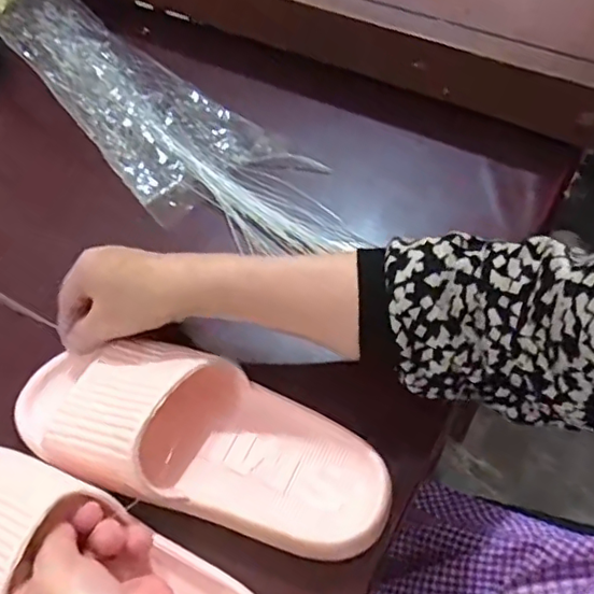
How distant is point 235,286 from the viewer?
1.293 feet

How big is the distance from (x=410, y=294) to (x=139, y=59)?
0.458 m

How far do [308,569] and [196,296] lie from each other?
0.184 metres

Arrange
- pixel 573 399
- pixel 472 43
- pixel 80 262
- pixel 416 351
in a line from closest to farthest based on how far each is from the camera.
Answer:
pixel 573 399 → pixel 416 351 → pixel 80 262 → pixel 472 43

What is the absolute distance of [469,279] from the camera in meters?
0.357

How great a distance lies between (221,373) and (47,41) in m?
0.475

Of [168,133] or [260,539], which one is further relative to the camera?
[168,133]

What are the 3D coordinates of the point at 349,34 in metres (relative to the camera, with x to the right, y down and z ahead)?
(0.052, -0.263, 0.604)

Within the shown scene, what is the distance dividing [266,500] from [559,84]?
1.399ft

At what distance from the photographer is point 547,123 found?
568 millimetres

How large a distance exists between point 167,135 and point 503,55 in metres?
0.322

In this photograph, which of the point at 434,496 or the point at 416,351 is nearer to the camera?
the point at 416,351

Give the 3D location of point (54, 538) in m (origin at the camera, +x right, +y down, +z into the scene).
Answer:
(-0.133, 0.132, 0.343)

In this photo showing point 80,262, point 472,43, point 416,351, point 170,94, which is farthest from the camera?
point 170,94

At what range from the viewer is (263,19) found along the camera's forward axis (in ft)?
2.139

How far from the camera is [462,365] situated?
36.2 centimetres

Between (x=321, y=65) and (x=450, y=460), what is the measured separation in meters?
0.814

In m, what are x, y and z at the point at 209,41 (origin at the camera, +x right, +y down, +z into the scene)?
(-0.102, -0.298, 0.707)

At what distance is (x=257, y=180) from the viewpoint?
0.563 meters

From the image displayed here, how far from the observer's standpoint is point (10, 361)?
0.594 metres

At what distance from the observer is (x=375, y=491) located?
383mm

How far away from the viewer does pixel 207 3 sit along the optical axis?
67.4 centimetres
